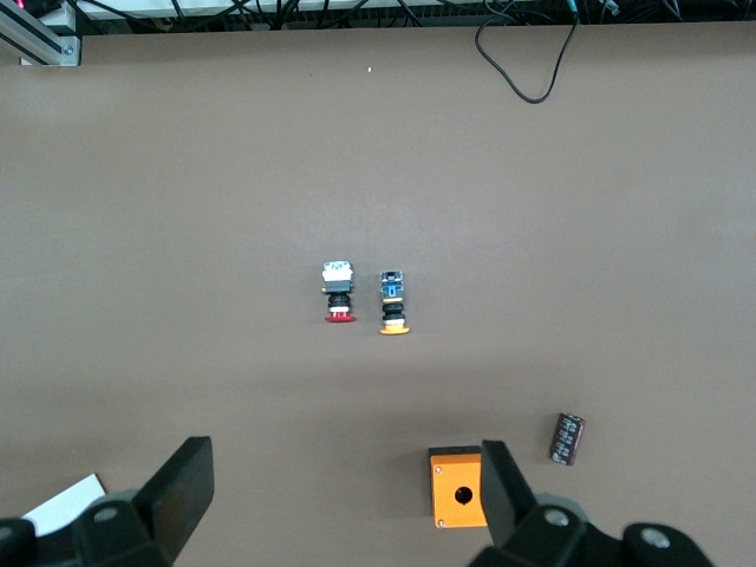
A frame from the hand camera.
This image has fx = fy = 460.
Work out how far left or right the orange box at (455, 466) is from the claw. Give it in millimeters. Answer in JSON. Use signs: + is right.

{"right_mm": 105}

depth of the orange box
Give it in millimeters. Answer in JSON.

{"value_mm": 555}

